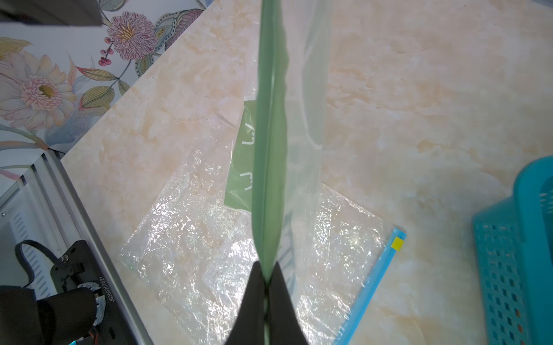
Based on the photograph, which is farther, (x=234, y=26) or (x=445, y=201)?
(x=234, y=26)

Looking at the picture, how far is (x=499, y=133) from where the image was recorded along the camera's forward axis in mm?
245

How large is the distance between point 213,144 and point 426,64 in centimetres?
34.5

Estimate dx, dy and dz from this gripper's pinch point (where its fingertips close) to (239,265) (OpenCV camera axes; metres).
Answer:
(-0.044, 0.080, 0.176)

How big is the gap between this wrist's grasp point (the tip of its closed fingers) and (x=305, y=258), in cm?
17.8

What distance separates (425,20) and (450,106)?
14.1cm

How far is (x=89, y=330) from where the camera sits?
0.277m

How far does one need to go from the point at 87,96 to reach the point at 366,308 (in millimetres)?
615

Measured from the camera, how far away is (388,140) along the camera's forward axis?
0.887ft

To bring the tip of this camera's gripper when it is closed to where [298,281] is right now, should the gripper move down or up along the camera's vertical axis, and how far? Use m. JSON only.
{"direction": "down", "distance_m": 0.090}

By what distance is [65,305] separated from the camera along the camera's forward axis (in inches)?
9.92

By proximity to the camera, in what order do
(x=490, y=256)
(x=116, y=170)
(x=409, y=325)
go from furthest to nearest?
1. (x=116, y=170)
2. (x=409, y=325)
3. (x=490, y=256)

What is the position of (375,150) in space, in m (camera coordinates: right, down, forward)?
(0.147, -0.020, 0.271)

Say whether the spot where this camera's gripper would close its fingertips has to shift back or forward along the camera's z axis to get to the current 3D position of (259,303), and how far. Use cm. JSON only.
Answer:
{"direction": "back", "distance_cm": 2.7}

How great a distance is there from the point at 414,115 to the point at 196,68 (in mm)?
376

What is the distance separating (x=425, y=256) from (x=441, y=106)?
0.617 ft

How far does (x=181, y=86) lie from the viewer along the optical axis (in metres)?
0.370

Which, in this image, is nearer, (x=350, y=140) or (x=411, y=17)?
(x=350, y=140)

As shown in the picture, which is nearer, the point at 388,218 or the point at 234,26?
the point at 388,218

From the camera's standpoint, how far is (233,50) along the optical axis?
364 mm

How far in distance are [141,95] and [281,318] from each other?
17.81 inches

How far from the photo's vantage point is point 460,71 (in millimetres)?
273

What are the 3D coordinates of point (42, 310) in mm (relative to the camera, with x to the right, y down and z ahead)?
(-274, 164, 233)

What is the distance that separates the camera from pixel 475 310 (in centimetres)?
21.1

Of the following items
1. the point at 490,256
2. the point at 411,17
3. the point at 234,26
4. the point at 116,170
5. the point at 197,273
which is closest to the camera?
the point at 490,256

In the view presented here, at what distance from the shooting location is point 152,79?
39.1cm

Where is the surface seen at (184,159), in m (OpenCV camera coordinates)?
(-0.147, -0.010, 0.330)
